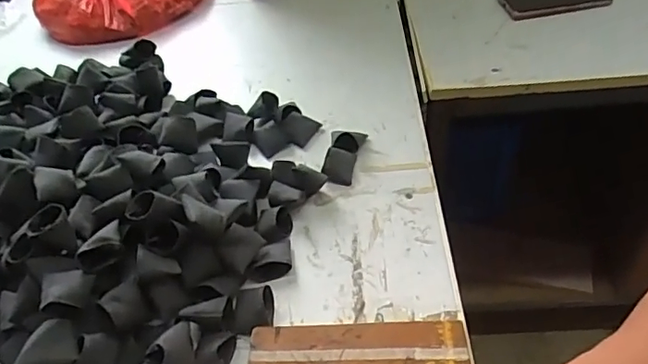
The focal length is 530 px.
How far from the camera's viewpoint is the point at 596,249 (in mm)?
1131

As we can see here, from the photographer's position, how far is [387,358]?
0.430m

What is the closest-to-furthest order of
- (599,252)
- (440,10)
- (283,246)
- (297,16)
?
(283,246)
(440,10)
(297,16)
(599,252)

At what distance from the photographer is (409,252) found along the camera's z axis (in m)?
0.515

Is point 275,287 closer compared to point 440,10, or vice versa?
point 275,287

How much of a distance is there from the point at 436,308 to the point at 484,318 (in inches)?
30.48

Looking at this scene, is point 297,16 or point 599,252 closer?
point 297,16

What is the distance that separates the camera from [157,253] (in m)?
0.473

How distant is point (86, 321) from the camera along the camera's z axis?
448 millimetres

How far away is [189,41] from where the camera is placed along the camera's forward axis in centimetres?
86.1

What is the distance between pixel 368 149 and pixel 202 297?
25.6 centimetres

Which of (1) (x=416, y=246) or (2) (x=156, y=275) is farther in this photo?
(1) (x=416, y=246)

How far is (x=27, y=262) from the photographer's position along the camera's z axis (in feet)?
1.527

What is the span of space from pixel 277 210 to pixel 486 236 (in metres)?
0.730

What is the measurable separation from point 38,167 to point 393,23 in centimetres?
58.9

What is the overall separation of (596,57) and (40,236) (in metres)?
0.790

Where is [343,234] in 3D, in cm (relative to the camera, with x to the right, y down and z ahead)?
(2.0, 5.3, 54.2)

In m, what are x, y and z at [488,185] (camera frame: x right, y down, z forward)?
(0.347, 0.006, 1.098)

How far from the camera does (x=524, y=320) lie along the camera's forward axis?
119.6 centimetres

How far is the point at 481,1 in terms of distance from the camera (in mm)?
834

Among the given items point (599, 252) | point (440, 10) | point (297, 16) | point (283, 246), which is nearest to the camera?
point (283, 246)

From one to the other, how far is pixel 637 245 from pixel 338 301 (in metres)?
0.908

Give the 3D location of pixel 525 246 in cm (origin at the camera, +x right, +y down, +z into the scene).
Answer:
(44.1, 14.0, 114.5)
